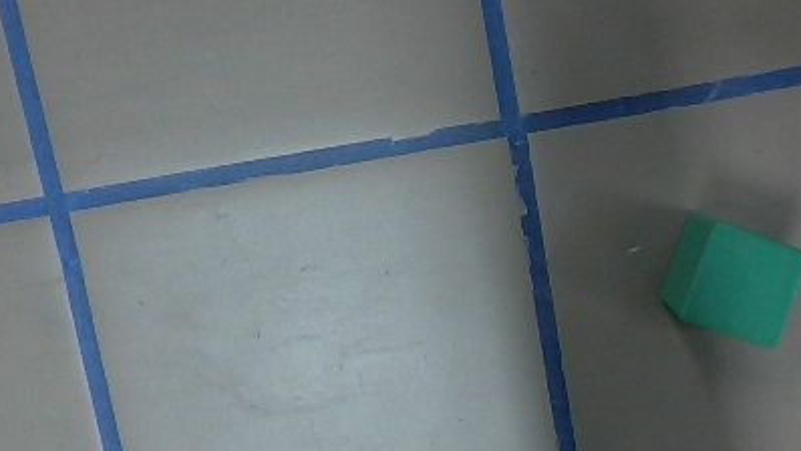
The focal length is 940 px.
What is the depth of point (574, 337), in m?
0.504
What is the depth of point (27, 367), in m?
0.502
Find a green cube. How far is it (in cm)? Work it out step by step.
Location: (733, 280)
Edges: (675, 261), (794, 303)
Apparent span = √((794 − 675)² + (303 − 261)²) = 126 px
Actual span ≈ 6.0 cm
Depth = focal length × actual span / apparent span = 940 × 6.0 / 126 = 44.8 cm
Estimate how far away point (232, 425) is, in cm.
51.0
